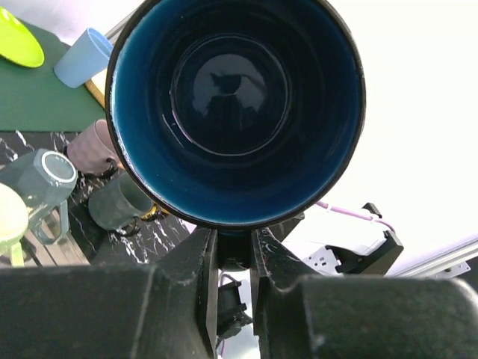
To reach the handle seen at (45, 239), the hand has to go left.
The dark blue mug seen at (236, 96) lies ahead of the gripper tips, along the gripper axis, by 4 cm.
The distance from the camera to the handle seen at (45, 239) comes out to 41 cm.
